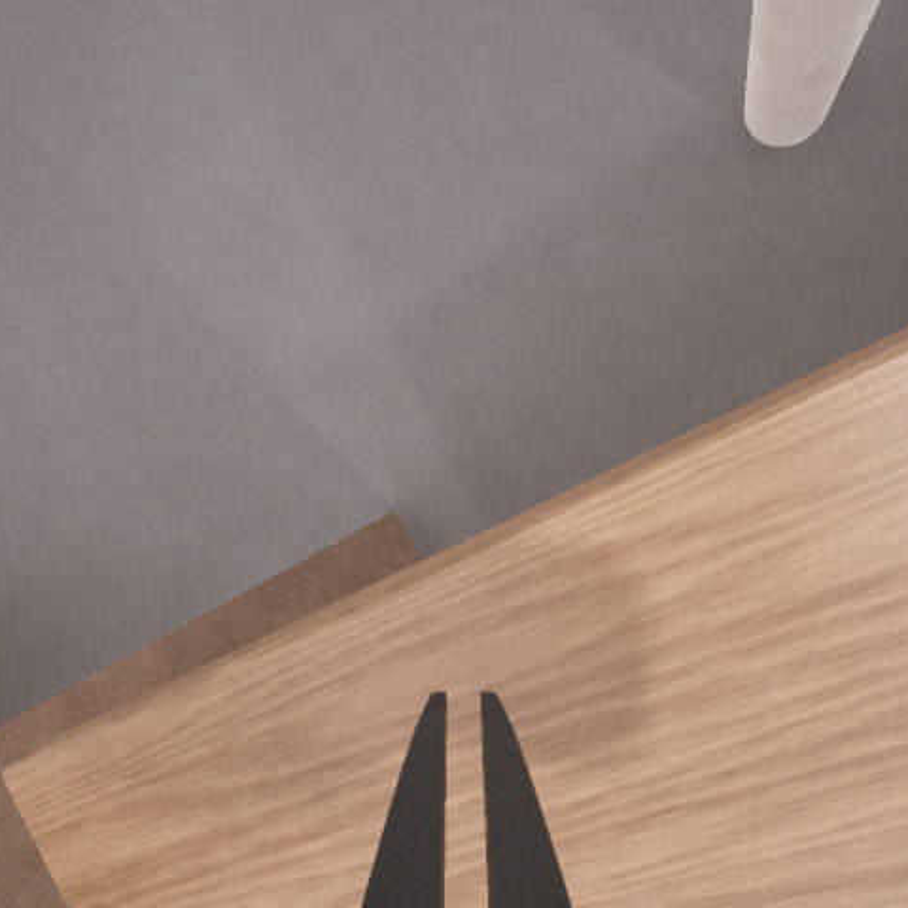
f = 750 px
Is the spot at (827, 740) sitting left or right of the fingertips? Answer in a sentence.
To center on the spot at (827, 740), the arm must translate right.

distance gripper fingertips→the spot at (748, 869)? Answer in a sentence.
The distance separating the spot at (748, 869) from the fingertips is 4 inches.

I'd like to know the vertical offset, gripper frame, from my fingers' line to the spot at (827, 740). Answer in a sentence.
The gripper-frame vertical offset from the gripper line to the spot at (827, 740) comes out to 1 inch down.

